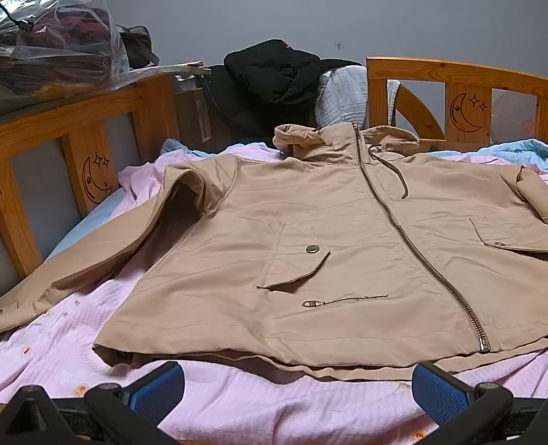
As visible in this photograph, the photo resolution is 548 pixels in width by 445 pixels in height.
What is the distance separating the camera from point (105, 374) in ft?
0.742

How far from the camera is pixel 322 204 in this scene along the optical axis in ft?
1.698

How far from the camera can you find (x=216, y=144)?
1.267 meters

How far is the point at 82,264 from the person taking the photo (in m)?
0.350

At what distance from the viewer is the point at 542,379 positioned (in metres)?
0.189

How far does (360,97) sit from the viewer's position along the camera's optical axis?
3.791ft

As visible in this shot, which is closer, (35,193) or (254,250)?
(254,250)

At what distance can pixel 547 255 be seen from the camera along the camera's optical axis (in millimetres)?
333

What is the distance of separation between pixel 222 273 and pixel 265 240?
9.5 centimetres

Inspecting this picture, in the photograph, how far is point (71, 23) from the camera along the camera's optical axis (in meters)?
0.435

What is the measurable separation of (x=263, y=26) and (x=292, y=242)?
2246 mm

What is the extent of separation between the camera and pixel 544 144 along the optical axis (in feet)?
2.225

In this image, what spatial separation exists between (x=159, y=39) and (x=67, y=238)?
2318mm

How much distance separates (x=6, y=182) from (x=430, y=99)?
2.014 meters

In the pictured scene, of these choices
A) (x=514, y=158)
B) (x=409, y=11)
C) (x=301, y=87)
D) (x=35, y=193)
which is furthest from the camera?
(x=409, y=11)

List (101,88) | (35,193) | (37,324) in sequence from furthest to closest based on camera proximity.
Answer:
(101,88) → (35,193) → (37,324)

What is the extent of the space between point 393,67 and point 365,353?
2.375ft

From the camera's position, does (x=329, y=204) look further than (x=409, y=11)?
No

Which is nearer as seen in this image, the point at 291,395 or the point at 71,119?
the point at 291,395

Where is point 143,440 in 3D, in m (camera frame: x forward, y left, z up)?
(0.062, 0.030, -0.046)

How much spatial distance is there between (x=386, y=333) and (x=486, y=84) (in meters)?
0.767

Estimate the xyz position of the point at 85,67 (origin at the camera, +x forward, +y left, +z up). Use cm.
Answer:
(49.9, 32.1, 27.4)

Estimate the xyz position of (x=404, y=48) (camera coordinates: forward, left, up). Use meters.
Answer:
(2.068, -0.839, 1.206)
